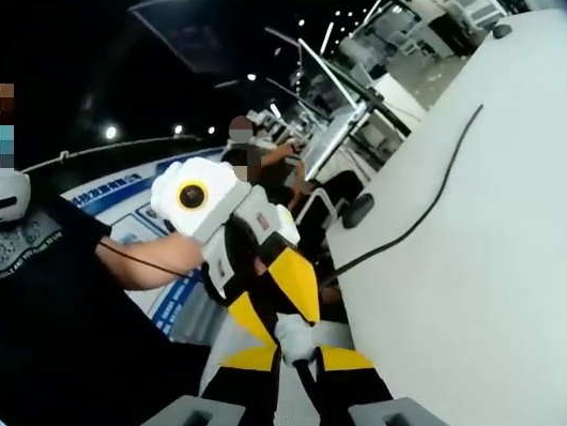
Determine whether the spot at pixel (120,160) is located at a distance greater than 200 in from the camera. No
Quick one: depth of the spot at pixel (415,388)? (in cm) About 14.6 cm
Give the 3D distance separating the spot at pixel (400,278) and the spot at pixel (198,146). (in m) About 4.055 m
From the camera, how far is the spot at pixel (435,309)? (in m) About 0.196 m
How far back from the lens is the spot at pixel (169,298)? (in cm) About 151.6 cm
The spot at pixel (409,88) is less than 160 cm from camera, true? No
